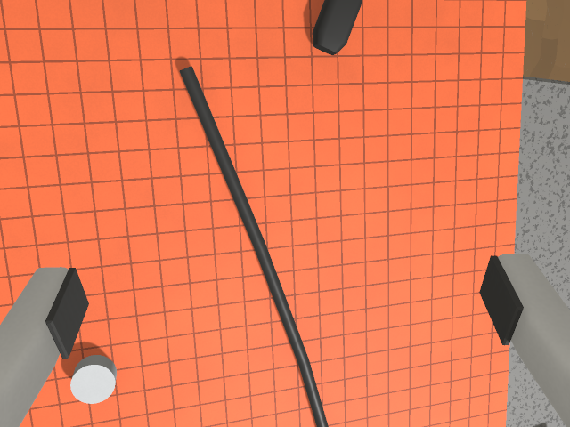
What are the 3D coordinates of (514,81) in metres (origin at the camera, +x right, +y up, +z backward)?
(0.132, 0.076, -0.293)

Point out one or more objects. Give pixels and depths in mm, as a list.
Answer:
- cap (93, 379): 253 mm
- plug (335, 25): 248 mm

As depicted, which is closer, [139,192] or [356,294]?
[139,192]

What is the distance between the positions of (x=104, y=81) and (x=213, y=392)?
0.568ft

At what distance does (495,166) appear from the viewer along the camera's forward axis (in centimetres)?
30.0

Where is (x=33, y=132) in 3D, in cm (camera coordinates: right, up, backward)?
(-11.7, 3.8, -23.6)

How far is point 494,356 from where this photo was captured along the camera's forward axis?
1.068 ft

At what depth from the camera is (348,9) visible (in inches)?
9.76

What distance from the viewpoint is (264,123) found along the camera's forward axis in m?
0.262

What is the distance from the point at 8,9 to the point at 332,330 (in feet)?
0.747

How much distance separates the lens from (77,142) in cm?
24.2

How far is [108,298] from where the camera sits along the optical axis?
259 mm

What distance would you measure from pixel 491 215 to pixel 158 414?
0.223 meters

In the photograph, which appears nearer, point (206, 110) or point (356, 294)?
point (206, 110)

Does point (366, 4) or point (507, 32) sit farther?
point (507, 32)

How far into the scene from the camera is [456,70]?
0.927 ft

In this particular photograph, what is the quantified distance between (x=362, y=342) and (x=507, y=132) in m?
0.150

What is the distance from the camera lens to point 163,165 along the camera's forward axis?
25.3 cm
